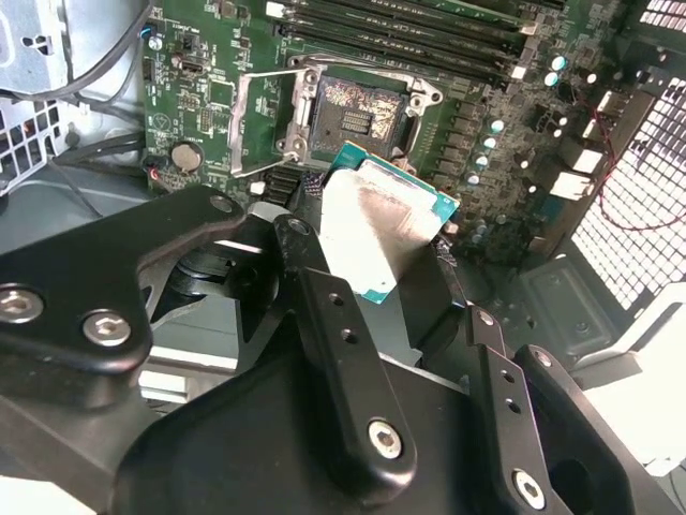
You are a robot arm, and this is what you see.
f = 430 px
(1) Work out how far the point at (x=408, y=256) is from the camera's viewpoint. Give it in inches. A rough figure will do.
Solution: That's 6 in.
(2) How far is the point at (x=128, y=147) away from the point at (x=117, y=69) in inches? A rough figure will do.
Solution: Estimated: 2 in.
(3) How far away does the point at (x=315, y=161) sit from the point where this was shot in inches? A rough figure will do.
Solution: 12 in from the camera.
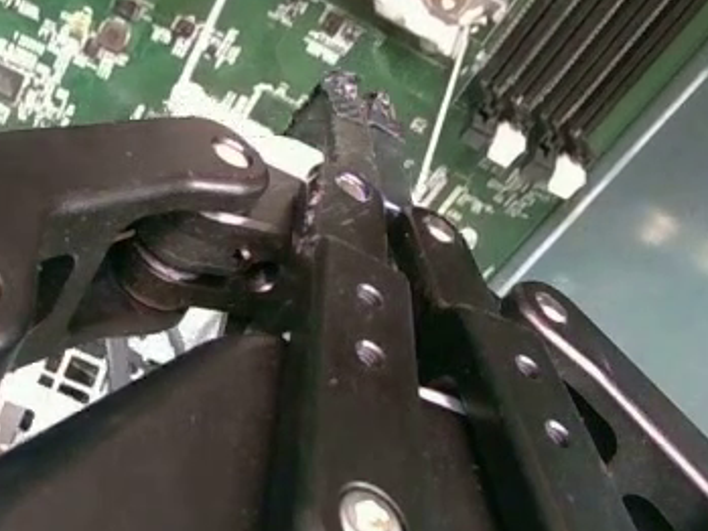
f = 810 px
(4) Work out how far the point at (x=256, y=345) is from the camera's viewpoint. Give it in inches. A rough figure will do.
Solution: That's 3 in.
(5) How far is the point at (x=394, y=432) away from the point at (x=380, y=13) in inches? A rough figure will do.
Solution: Estimated: 6 in.
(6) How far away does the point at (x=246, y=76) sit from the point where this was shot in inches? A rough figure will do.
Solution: 9 in from the camera.
